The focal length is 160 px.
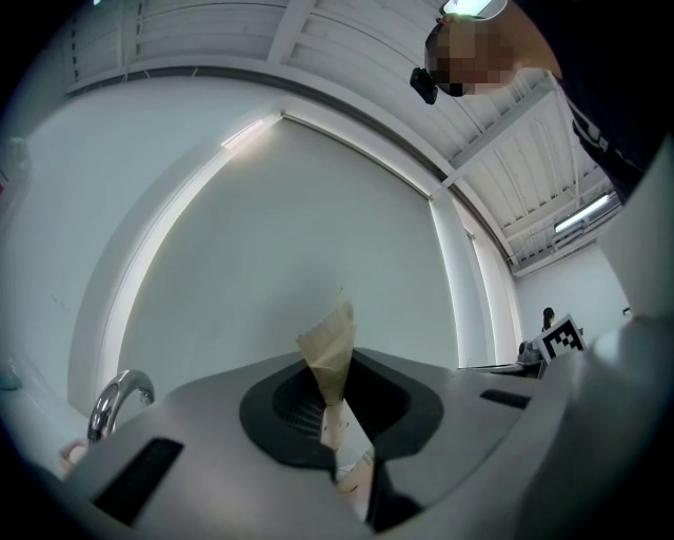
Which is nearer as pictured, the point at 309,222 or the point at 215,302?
the point at 215,302

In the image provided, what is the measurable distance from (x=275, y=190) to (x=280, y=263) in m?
0.34

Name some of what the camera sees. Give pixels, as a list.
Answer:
- wrapper [329, 353]

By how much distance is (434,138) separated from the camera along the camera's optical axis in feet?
3.88

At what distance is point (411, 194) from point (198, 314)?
5.395ft

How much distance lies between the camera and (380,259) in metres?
0.75

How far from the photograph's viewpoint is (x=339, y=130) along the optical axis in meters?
1.02

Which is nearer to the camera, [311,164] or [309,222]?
[309,222]

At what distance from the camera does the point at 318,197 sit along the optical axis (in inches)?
28.11

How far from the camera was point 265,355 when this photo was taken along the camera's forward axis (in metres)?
0.38

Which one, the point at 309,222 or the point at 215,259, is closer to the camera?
the point at 215,259

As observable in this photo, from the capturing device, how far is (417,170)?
1.24 meters

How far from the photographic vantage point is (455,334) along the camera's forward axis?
0.86 meters

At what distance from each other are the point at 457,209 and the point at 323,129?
5.314ft

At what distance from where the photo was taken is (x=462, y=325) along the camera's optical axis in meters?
0.87

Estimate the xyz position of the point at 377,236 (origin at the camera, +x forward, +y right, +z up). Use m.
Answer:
(0.806, 0.211, 0.173)

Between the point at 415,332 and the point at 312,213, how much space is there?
0.72m

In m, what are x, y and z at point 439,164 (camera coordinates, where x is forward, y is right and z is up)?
(1.238, 1.008, 1.042)
